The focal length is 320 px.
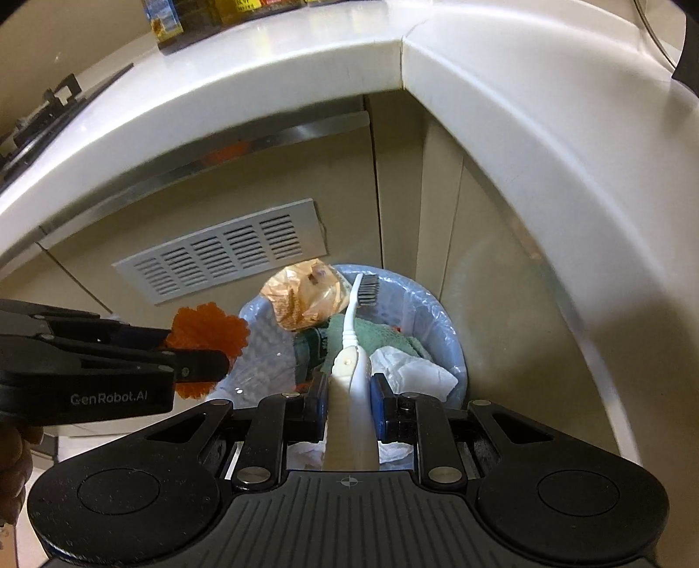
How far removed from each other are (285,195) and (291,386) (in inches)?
7.47

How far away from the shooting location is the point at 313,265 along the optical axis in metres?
0.316

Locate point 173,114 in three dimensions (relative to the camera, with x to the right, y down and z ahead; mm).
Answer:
(-109, -117, 166)

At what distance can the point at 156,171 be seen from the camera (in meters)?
0.212

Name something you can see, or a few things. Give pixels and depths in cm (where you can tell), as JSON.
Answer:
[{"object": "scrubber", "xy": [210, 328], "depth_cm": 17.6}, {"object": "hob", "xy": [39, 118]}, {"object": "white toothbrush", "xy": [351, 408], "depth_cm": 12.0}]

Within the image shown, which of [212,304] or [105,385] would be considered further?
[212,304]

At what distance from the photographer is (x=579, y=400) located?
0.110m

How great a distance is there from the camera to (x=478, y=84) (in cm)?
9.9

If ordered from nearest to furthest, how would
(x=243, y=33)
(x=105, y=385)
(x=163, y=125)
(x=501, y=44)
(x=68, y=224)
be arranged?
(x=105, y=385)
(x=501, y=44)
(x=163, y=125)
(x=68, y=224)
(x=243, y=33)

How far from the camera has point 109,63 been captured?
446 millimetres

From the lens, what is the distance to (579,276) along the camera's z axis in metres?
0.080

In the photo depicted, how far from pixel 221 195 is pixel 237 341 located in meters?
0.137

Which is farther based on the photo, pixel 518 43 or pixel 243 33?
pixel 243 33

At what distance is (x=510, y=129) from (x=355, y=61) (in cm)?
12.3

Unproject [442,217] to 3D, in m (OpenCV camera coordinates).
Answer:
(0.082, -0.064, 0.253)

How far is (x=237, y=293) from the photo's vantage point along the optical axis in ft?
1.193

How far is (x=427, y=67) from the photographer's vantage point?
0.133 m
